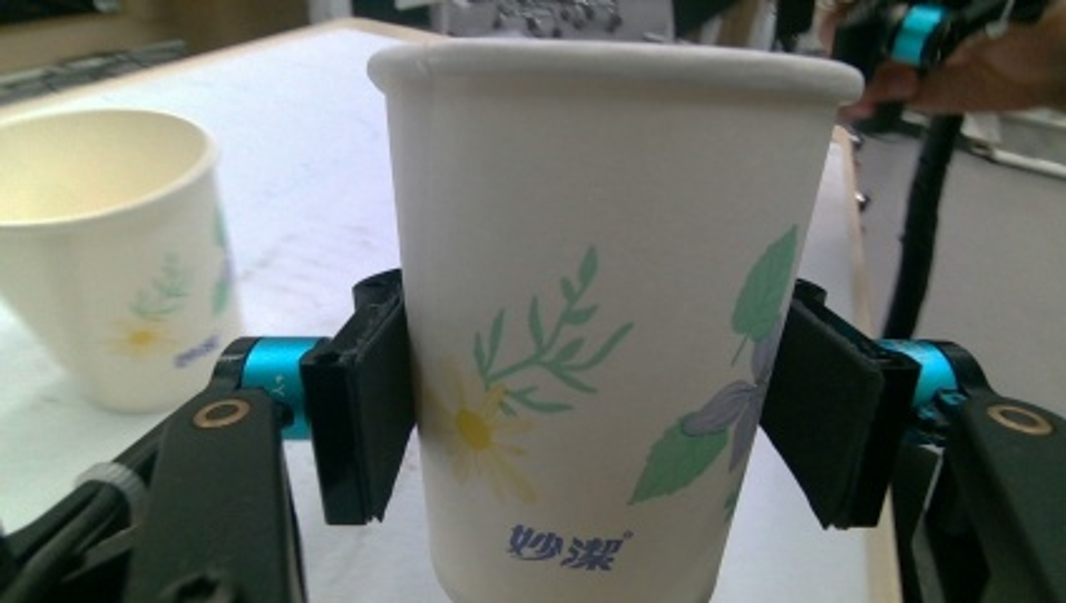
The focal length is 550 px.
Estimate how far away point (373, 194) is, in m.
0.31
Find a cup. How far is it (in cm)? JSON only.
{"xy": [116, 275], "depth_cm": 14.5}
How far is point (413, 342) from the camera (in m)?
0.08
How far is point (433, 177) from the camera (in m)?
0.07
